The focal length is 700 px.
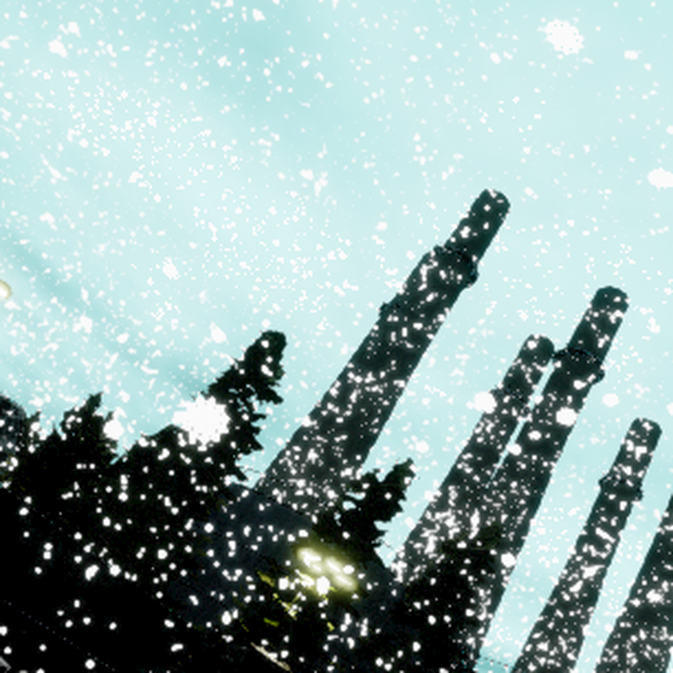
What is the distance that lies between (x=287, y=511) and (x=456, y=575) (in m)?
9.78

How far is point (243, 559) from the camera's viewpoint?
35.3m

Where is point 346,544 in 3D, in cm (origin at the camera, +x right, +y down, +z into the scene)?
(43, 980, 3110)

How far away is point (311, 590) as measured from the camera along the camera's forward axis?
2773cm

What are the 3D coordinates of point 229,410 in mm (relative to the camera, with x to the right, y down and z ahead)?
(-5671, 4311, 36955)

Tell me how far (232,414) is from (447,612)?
14.0m

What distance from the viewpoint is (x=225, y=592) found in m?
34.2

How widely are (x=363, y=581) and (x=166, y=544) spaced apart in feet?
34.0

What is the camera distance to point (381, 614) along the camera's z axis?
35411 mm

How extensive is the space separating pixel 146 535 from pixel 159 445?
456 cm

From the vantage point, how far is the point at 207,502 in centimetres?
3377

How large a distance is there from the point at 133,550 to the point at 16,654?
490 inches

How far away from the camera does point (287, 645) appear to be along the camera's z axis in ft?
90.2

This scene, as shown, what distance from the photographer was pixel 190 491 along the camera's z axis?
32.3 meters

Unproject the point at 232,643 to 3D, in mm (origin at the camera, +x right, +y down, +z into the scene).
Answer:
(-3836, 11434, 24375)

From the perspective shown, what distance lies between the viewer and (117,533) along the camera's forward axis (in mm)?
31339

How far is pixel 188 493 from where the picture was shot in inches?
1321
